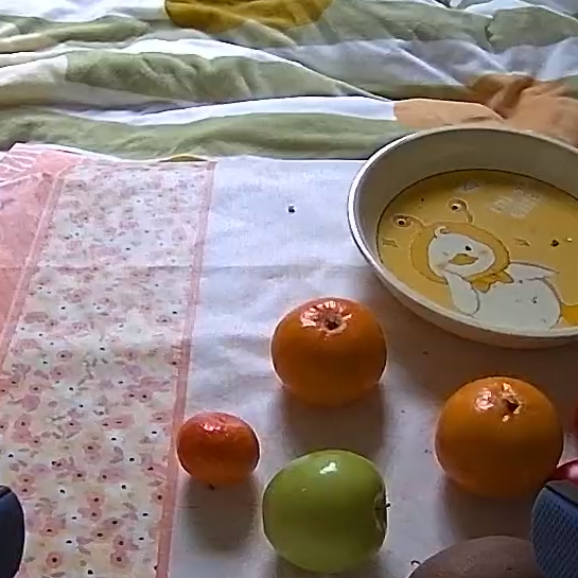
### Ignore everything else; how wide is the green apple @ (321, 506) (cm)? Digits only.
5

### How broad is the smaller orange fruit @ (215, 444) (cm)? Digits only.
4

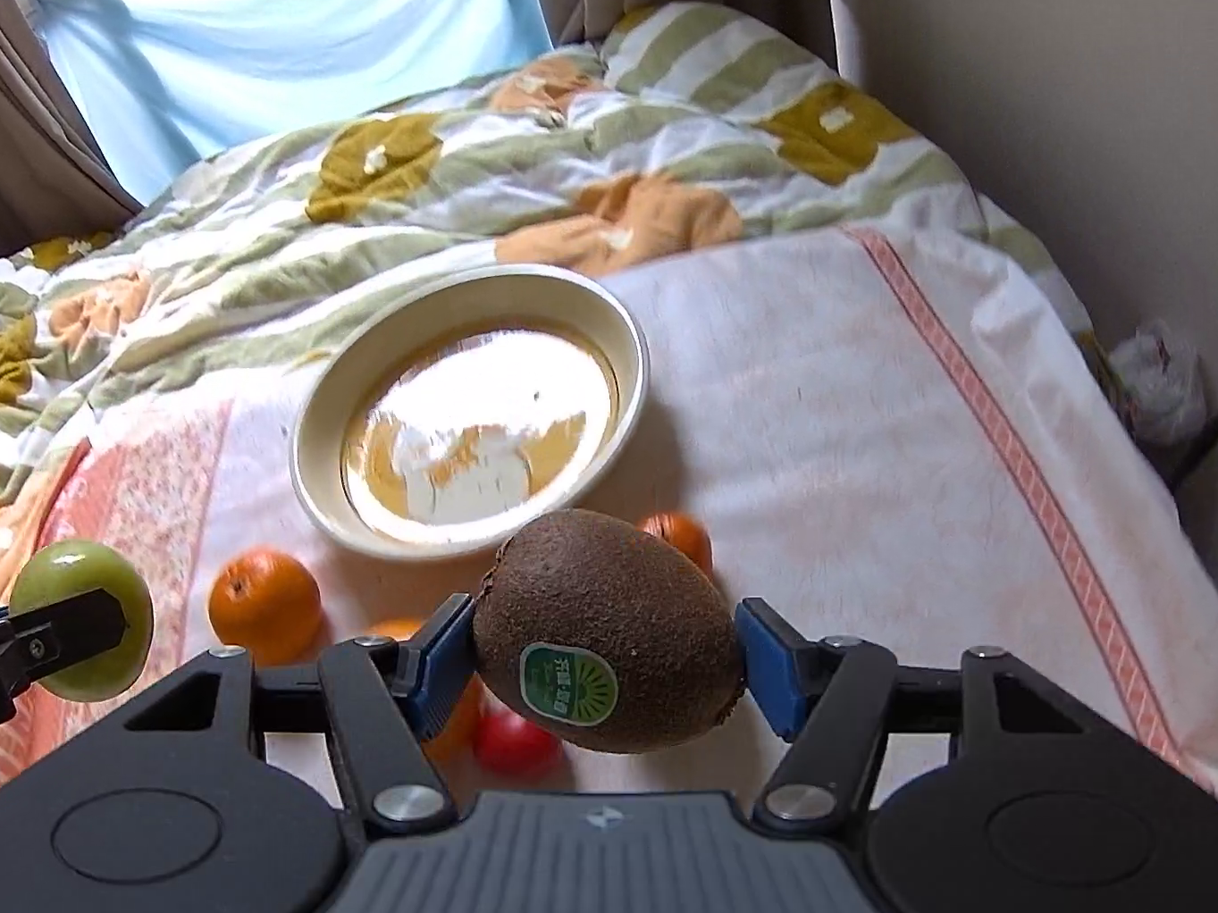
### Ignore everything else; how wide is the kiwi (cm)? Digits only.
5

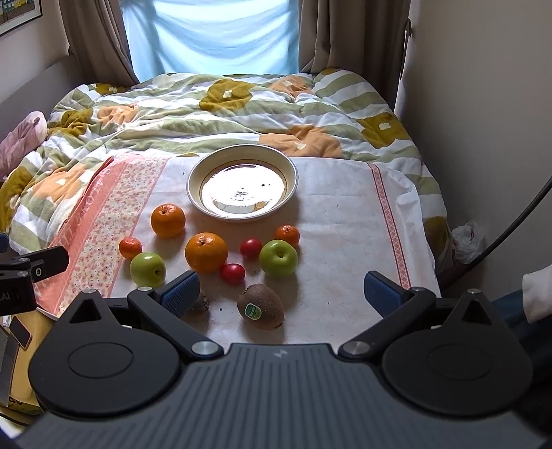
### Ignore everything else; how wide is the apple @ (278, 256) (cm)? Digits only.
5

